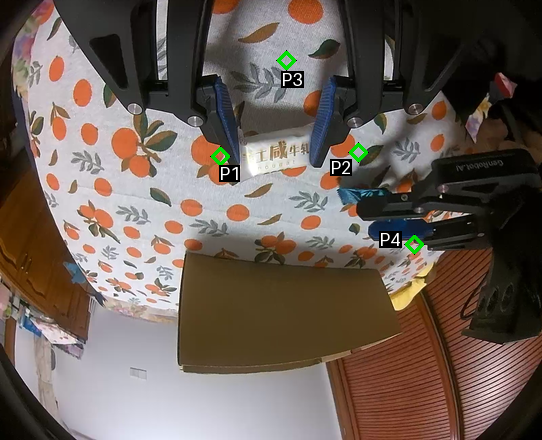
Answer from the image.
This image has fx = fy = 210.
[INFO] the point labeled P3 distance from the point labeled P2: 9.3 cm
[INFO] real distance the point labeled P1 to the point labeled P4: 32.3 cm
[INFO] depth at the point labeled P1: 14.3 cm
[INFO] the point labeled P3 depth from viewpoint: 10.1 cm
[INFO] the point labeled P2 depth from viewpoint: 15.7 cm
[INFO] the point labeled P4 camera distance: 29.3 cm
